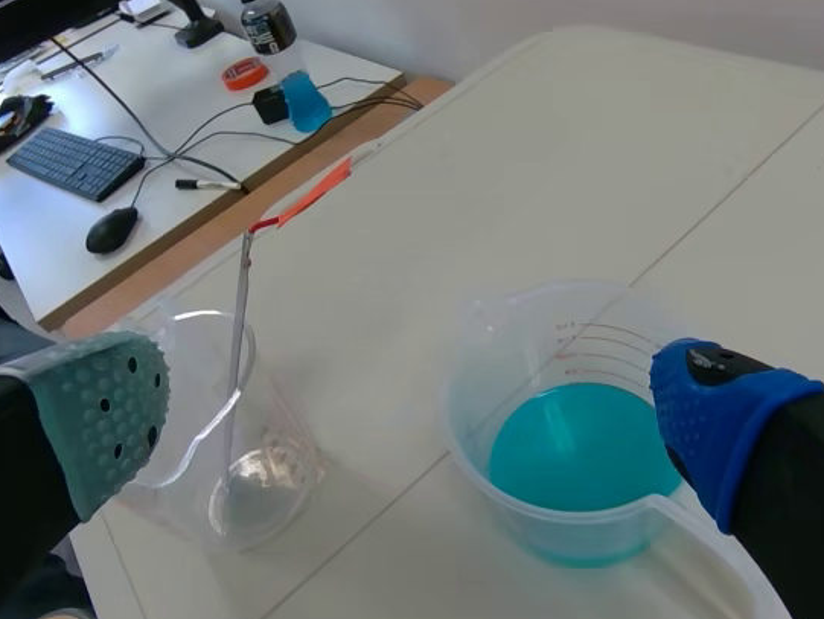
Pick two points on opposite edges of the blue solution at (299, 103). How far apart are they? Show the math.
Physical span ≈ 5.9 cm
Opposite edges: (288, 112), (318, 91)
Apparent span = √((318 - 288)² + (112 - 91)²) = 37 px
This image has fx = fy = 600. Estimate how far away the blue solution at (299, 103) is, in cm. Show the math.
Distance = focal length × physical span / apparent span = 600 × 5.9 / 37 = 95.7 cm
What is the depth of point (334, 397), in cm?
34.7
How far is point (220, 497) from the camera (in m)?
0.256
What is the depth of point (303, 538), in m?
0.296
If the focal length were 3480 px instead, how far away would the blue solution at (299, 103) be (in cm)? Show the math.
Distance = focal length × physical span / apparent span = 3480 × 5.9 / 37 = 554.9 cm
